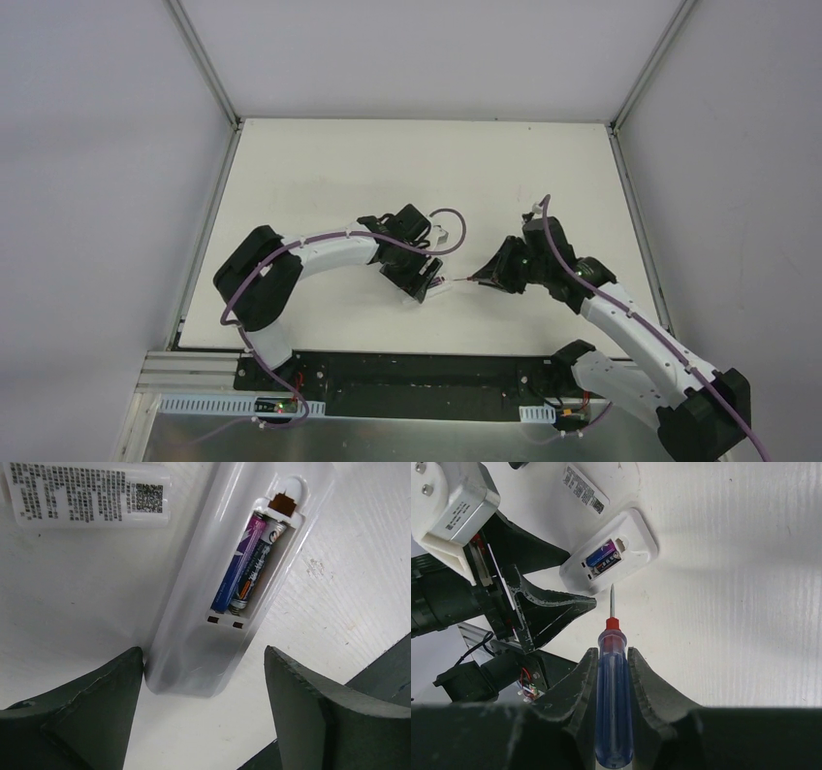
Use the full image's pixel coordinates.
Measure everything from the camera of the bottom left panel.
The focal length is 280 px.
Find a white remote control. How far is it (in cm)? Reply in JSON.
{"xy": [215, 636], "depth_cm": 13.2}
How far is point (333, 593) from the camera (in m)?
0.17
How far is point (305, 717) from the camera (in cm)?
8.9
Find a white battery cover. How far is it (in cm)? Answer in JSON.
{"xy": [86, 494], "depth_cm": 10.5}
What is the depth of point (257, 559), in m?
0.12
